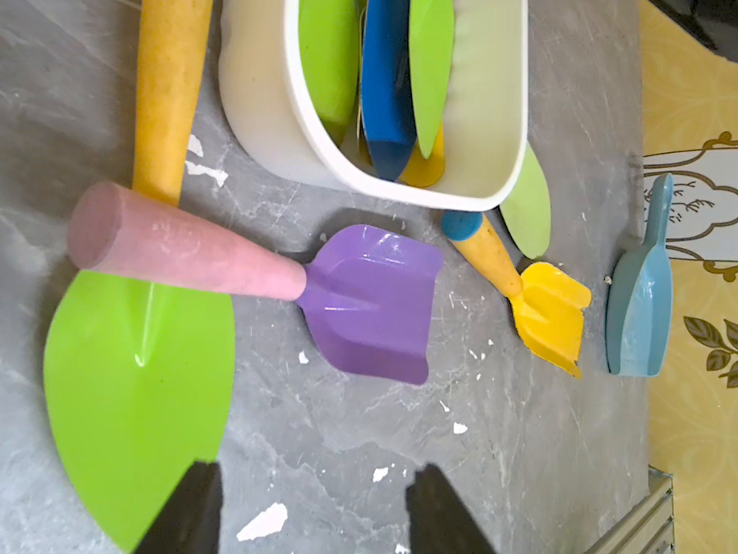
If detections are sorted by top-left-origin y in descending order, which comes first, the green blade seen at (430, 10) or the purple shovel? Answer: The purple shovel.
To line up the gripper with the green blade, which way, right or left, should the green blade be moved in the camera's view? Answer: Left.
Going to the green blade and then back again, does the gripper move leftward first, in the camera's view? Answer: No.
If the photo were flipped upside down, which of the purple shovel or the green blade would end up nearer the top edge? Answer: The purple shovel.
